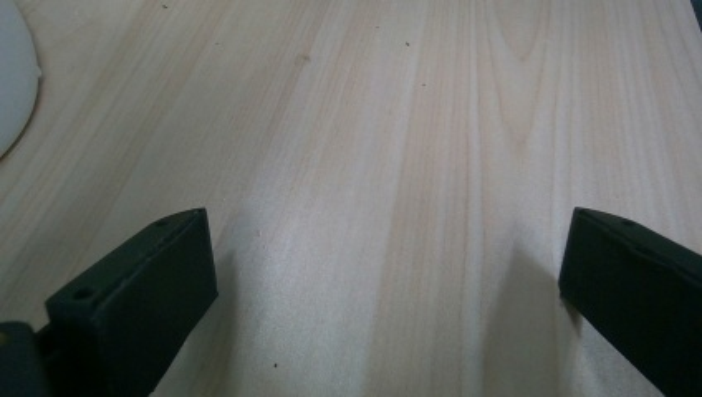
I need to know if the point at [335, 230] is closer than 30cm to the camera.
yes
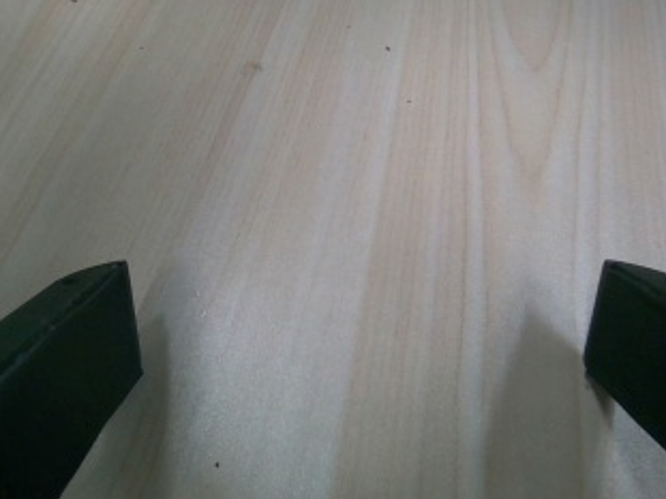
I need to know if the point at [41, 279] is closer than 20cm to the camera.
yes
